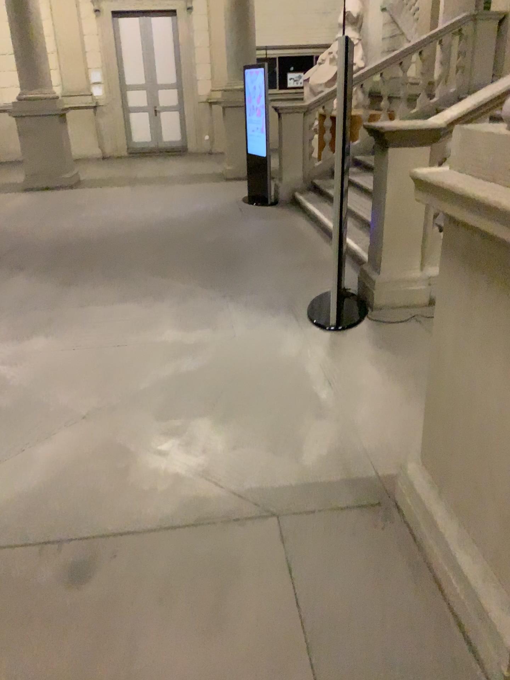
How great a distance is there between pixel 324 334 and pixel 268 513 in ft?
5.77

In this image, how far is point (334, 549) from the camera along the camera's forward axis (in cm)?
207

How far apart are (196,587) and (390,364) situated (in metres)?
1.91

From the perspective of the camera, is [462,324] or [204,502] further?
[204,502]

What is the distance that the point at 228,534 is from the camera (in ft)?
7.10

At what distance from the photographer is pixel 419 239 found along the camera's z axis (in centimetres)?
417

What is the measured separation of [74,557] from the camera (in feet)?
6.84

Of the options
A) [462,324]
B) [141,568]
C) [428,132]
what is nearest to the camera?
[462,324]

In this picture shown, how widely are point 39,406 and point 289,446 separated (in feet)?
4.65

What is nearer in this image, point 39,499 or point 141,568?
point 141,568

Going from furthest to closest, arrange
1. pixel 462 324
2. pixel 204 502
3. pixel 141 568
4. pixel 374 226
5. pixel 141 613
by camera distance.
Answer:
pixel 374 226 → pixel 204 502 → pixel 141 568 → pixel 141 613 → pixel 462 324

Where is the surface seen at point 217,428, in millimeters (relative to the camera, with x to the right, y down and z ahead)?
(-182, 481, 2855)

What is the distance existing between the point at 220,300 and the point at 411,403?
199 centimetres

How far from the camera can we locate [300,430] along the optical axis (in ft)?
9.17

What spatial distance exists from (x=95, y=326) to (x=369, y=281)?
6.82 feet

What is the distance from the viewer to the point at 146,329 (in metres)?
4.01

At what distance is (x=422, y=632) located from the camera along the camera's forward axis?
68.7 inches

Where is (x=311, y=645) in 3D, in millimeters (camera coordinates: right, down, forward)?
(174, 957, 1728)

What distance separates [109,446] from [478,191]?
79.6 inches

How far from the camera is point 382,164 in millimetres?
3916

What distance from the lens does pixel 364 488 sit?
92.8 inches

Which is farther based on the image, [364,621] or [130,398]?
[130,398]

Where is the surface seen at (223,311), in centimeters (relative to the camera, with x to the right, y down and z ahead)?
(-23, -17, 429)
